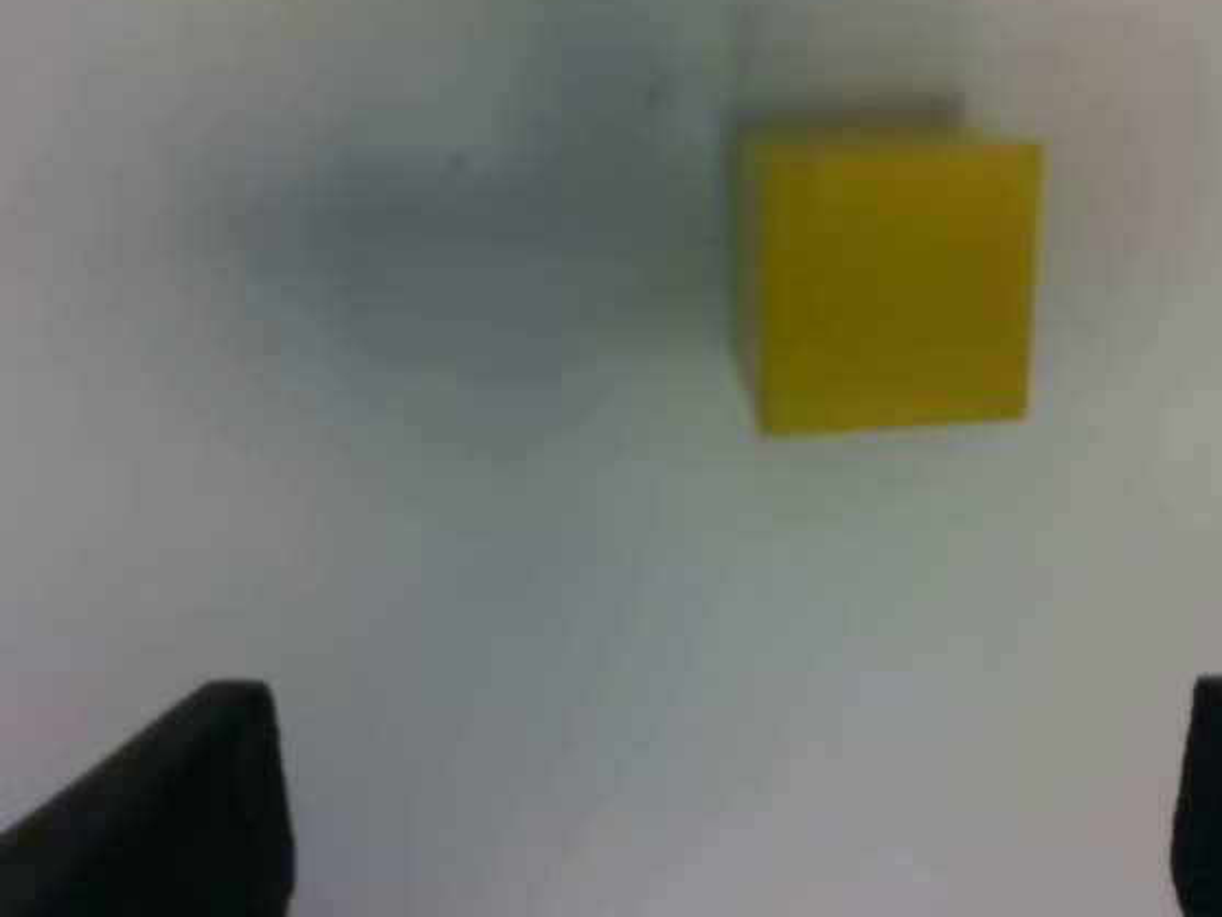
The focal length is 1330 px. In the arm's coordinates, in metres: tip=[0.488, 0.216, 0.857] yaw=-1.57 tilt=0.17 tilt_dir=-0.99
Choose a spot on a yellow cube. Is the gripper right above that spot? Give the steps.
Yellow cube: at (889, 281)
Going straight down, the gripper lands at: (645, 390)
Offset right in the image ≈ 0.032 m
Offset up in the image ≈ 0.024 m
Image right, in the arm's axes = (cos(yaw), sin(yaw)) = (cos(-1.57), sin(-1.57)) = (0.001, -1.000)
Image up, in the arm's axes = (-sin(yaw), cos(yaw)) = (1.000, 0.001)
Move = offset right * image right + offset up * image up = 0.032 * (0.001, -1.000) + 0.024 * (1.000, 0.001) = (0.024, -0.032) m
Target = tip + move = (0.488, 0.216) + (0.024, -0.032) = (0.512, 0.184) m
Length of the move = sqrt(0.024^2 + (-0.032)^2) = 0.040 m
Lined up (within 0.02 m)? 0.040 >= 0.02, so no
